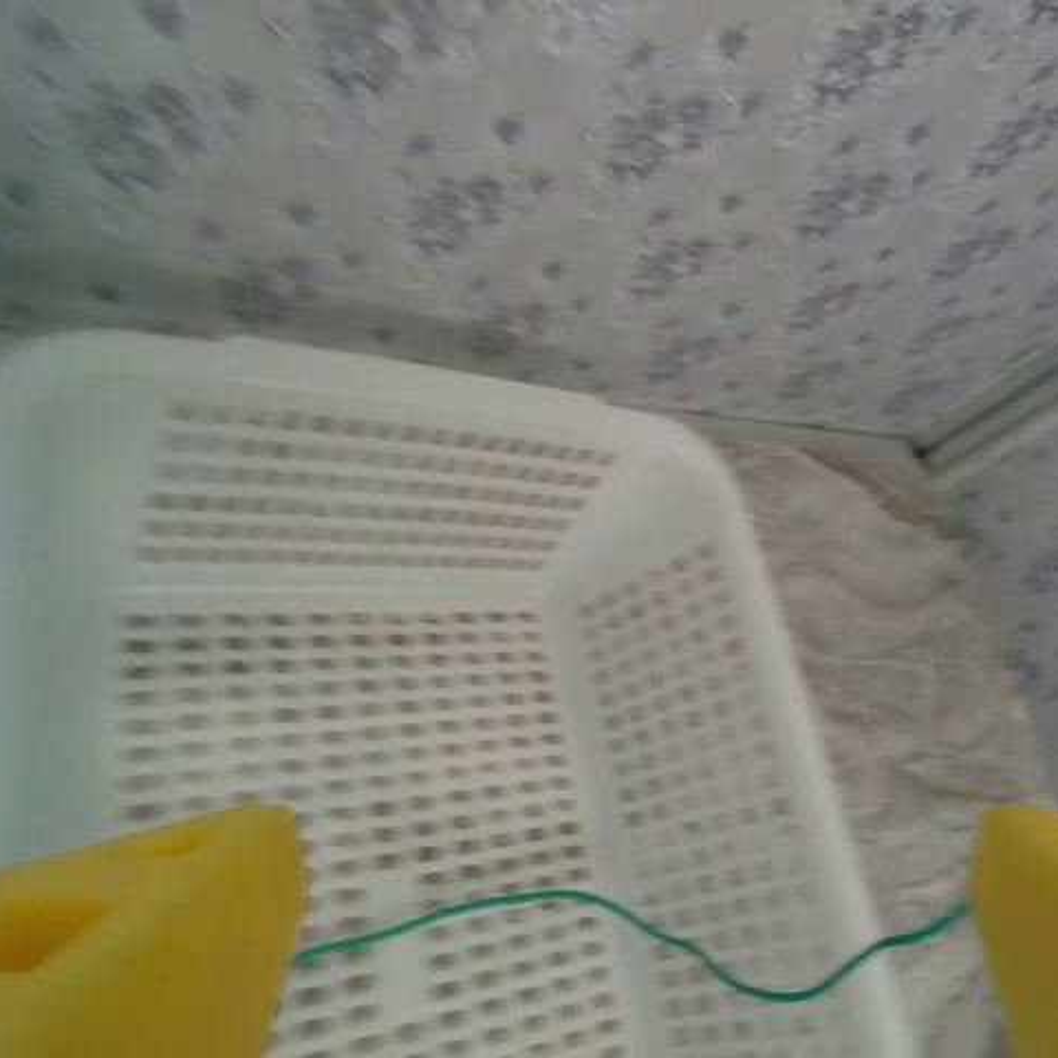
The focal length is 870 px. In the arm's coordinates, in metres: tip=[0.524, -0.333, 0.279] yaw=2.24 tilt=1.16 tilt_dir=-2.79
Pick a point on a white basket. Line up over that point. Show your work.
White basket: at (660, 494)
Going straight down, the gripper lands at: (156, 1026)
Offset right in the image ≈ 0.122 m
Offset up in the image ≈ 0.197 m
Image right, in the arm's axes = (cos(yaw), sin(yaw)) = (cos(2.24), sin(2.24)) = (-0.620, 0.784)
Image up, in the arm's axes = (-sin(yaw), cos(yaw)) = (-0.784, -0.620)
Move = offset right * image right + offset up * image up = 0.122 * (-0.620, 0.784) + 0.197 * (-0.784, -0.620) = (-0.230, -0.026) m
Goal = tip + move = (0.524, -0.333) + (-0.230, -0.026) = (0.294, -0.359) m
Distance to move = sqrt((-0.230)^2 + (-0.026)^2) = 0.231 m
Lined up to begin with (within 0.02 m)? 0.231 >= 0.02, so no
